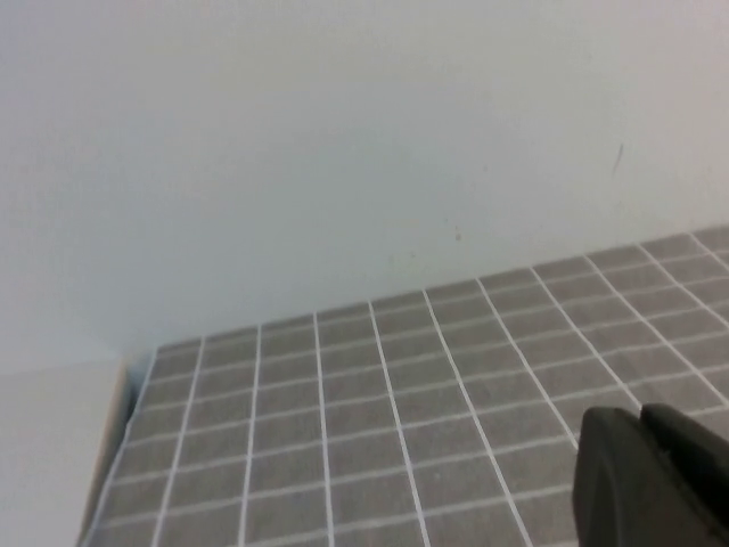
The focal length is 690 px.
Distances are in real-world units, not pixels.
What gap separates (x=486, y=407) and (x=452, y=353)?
7.0 centimetres

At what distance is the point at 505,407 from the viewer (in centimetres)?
44.9

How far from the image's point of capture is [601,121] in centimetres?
55.5

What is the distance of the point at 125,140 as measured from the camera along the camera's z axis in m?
0.507

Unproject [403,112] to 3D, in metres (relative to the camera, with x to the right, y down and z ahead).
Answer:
(0.033, -0.130, 0.525)

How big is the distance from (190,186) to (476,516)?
1.052 ft

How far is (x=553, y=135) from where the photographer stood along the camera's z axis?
21.84 inches

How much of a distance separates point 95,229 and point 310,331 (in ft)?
0.616

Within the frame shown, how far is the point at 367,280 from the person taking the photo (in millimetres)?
596

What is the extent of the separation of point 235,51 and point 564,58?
24.5 cm

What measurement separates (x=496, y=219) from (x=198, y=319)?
26.8 cm

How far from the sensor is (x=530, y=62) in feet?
1.709

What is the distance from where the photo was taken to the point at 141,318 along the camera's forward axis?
58.4 centimetres

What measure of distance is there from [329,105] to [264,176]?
0.244ft

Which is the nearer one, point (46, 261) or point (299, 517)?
point (299, 517)

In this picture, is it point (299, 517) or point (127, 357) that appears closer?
point (299, 517)

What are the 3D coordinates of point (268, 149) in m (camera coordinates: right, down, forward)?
(-0.070, -0.101, 0.525)

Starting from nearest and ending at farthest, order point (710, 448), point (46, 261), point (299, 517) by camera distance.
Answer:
point (710, 448) < point (299, 517) < point (46, 261)

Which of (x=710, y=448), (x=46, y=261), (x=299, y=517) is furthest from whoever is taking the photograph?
(x=46, y=261)

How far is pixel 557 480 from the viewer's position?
0.386 meters

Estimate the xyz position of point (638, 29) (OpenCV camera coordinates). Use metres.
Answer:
(0.209, -0.191, 0.522)

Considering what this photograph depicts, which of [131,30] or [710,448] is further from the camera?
[131,30]

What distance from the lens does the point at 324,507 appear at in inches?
15.54
